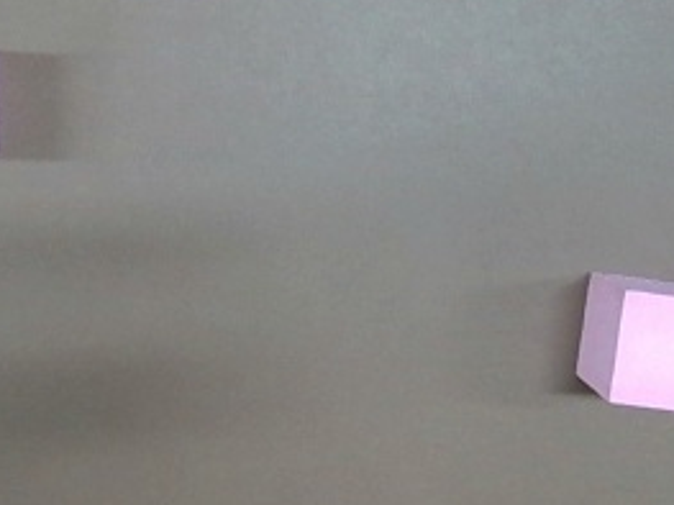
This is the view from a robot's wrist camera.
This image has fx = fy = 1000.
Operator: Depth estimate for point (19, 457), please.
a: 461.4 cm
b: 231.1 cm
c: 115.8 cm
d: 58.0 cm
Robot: d
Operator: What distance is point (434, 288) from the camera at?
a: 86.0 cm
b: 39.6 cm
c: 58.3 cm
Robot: c
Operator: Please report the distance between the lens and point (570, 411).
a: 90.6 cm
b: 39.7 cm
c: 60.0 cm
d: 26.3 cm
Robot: c
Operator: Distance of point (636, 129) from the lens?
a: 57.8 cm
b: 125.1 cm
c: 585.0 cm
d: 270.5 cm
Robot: a
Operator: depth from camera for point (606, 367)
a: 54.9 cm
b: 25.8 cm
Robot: a
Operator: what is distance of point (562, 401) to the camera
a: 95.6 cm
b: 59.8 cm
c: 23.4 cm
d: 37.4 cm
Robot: b
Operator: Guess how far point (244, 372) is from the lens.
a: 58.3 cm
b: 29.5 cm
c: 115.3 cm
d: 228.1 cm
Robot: a
